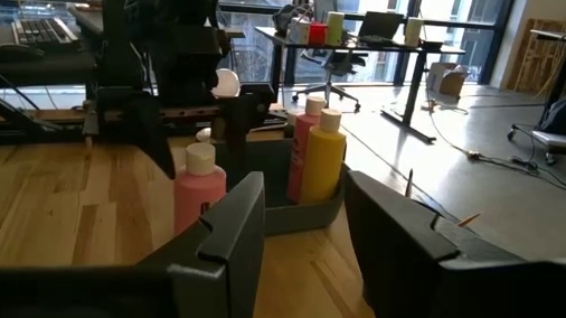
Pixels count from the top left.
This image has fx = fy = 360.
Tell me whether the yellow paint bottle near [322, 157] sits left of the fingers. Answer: No.
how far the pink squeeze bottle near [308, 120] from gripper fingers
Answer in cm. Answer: 39.8 cm.
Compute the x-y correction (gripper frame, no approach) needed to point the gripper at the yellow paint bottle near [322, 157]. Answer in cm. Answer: Right by 4.9 cm, then down by 15.3 cm.
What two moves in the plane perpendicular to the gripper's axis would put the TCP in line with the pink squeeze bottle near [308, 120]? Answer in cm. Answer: Right by 3.3 cm, then down by 12.0 cm.
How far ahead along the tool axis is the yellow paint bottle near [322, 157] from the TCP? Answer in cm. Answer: 32.9 cm.
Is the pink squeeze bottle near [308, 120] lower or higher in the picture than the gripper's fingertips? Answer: Higher.
